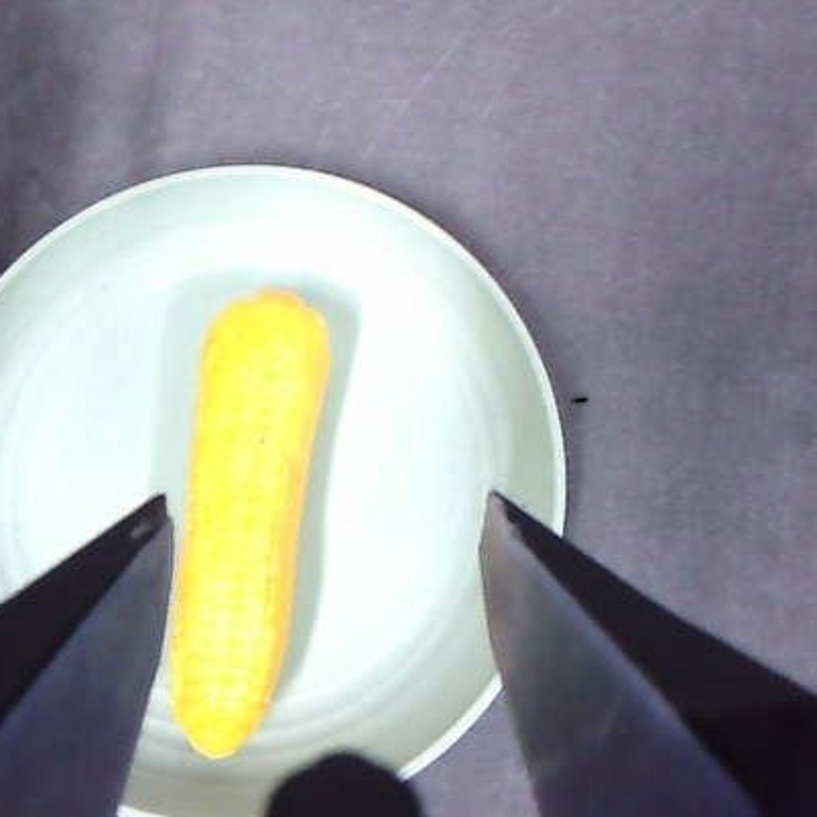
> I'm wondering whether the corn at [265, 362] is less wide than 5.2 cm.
Yes.
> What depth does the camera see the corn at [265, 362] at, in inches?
10.6 in.
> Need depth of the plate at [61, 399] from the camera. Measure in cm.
30.6 cm.
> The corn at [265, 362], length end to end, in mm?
133 mm.
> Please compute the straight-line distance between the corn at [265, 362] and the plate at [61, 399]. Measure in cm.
8.0 cm.
